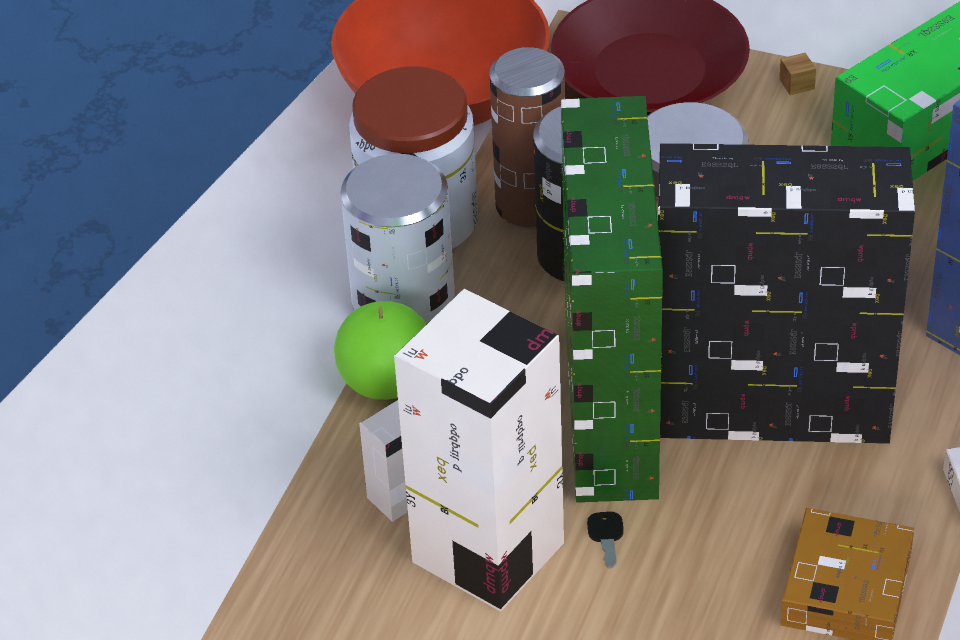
Can you tell how far the box located at (482,447) is from the camera? -> 1.55 m
Which one is deeper in the image, the can located at (398,234) or the bowl located at (436,40)? -> the bowl
How far does the camera sit from point (99,400)? -> 1.80 m
